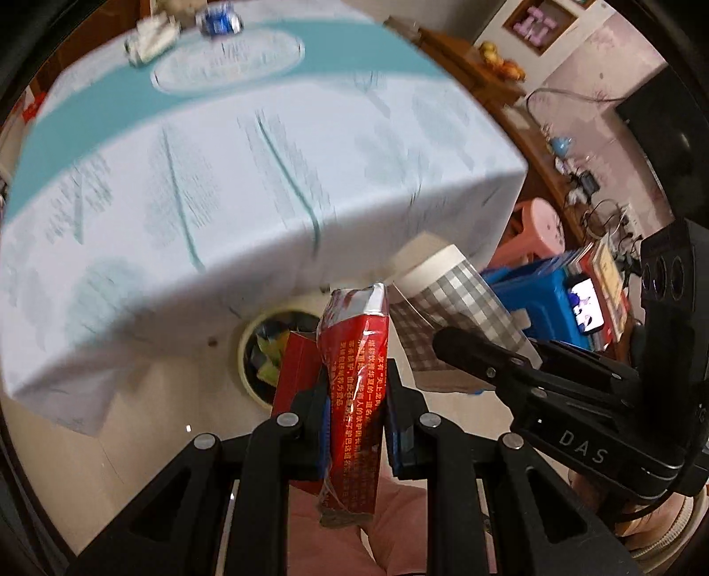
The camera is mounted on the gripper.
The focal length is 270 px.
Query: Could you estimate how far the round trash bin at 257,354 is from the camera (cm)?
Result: 61.6 cm.
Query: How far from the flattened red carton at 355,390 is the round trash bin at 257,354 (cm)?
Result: 58.5 cm.
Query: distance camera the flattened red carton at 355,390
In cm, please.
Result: 8.8 cm.
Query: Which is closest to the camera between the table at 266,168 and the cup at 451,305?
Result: The cup.
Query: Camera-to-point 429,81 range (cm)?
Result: 28.3 cm.
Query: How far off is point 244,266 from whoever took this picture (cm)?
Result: 17.9 cm.
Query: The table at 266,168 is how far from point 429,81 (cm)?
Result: 28.6 cm.
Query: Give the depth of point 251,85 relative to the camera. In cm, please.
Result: 20.5 cm.
